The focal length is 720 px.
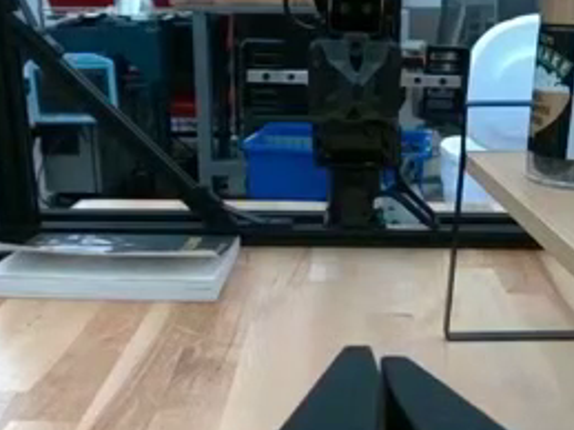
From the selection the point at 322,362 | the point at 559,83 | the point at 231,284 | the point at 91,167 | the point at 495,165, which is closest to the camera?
the point at 559,83

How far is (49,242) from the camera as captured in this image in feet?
2.38

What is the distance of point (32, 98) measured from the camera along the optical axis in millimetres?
2590

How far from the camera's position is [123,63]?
8.337 feet

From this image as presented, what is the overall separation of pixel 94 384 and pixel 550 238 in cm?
31.7

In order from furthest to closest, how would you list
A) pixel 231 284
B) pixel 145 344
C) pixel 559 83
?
pixel 231 284
pixel 145 344
pixel 559 83

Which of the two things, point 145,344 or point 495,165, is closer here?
point 495,165

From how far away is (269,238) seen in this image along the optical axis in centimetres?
76.4

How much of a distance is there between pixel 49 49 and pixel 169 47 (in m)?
2.09

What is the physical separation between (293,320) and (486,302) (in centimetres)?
16.9

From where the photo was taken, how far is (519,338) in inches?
21.35

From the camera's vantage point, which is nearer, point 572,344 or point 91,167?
point 572,344

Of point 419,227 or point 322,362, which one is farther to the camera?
point 419,227

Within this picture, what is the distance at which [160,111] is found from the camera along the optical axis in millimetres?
2752

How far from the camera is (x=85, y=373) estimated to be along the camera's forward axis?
0.50 m

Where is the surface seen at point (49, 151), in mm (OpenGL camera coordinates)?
(-920, 240, -2852)

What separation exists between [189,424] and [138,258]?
264mm

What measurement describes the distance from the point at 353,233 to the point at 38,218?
34.0 cm

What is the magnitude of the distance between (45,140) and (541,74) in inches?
105.48

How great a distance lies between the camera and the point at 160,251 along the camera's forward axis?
0.69 m

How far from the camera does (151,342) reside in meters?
0.55

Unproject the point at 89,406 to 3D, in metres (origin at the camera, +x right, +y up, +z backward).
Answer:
(-0.126, -0.123, -0.458)

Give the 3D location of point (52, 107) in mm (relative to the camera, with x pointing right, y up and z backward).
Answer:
(-831, 376, -2609)
